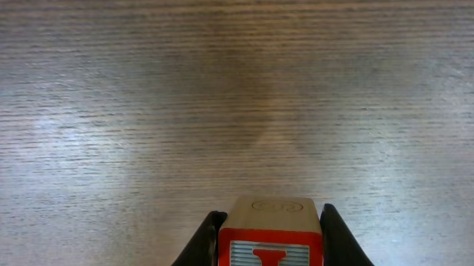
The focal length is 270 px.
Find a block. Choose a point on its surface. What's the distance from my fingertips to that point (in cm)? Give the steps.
Where the fingertips would meet: pixel (262, 225), depth ~ 9.5 cm
Block: pixel (269, 232), depth ~ 7.7 cm
Forward = object depth - fingertip depth = 7.7 - 9.5 = -1.8 cm
Right of the fingertips ~ 0.2 cm
Down from the fingertips ~ -0.5 cm
Total distance = sqrt(forward**2 + right**2 + down**2) = sqrt((-1.8)**2 + 0.2**2 + (-0.5)**2) = 1.9 cm
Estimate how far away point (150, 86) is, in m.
0.10
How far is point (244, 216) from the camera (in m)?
0.09
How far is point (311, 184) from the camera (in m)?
0.14
